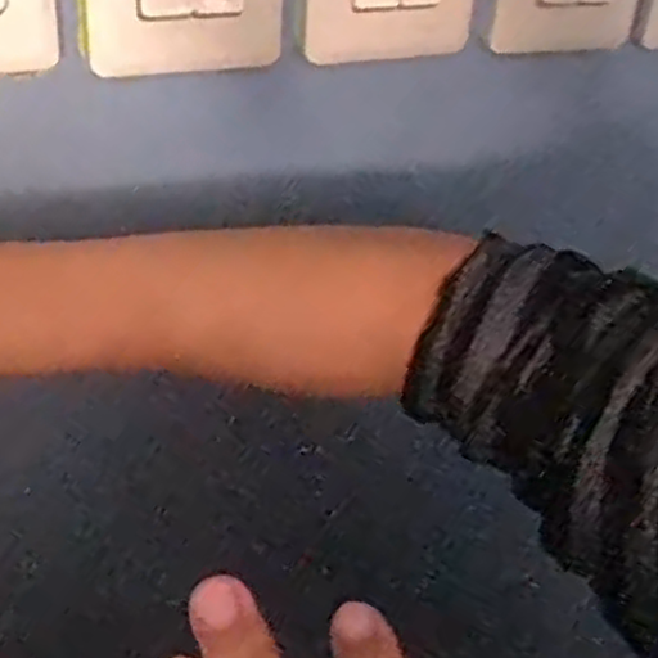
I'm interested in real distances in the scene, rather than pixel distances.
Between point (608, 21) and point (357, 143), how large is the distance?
13.6 centimetres

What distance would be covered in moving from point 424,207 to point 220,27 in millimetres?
155

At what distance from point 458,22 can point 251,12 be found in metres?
0.098

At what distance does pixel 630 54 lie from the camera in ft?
1.543

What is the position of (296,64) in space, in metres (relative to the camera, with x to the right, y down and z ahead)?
(-0.014, -0.112, 0.394)

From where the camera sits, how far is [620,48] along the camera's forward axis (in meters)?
0.466

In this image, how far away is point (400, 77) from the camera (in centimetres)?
42.6

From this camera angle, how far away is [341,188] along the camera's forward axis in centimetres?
45.0

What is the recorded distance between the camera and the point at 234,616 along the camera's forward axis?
216 mm

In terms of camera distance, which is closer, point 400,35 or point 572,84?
point 400,35

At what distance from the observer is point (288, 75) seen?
0.396 m

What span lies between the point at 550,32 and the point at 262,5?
0.507ft

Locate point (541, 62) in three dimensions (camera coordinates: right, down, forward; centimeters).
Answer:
(10.5, -13.1, 46.0)

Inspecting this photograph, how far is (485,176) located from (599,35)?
8.9cm

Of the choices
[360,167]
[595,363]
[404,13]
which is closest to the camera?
[595,363]

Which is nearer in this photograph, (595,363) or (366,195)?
(595,363)

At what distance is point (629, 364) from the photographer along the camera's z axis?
0.331m

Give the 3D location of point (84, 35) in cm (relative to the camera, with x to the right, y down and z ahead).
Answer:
(-9.3, -11.2, 35.3)

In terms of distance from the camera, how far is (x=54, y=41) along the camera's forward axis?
0.348 m

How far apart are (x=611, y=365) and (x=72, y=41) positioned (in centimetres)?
23.3

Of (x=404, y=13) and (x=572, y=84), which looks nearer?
(x=404, y=13)

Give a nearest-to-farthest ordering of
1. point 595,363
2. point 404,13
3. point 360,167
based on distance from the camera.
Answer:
point 595,363, point 404,13, point 360,167

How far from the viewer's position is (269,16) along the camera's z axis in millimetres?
373
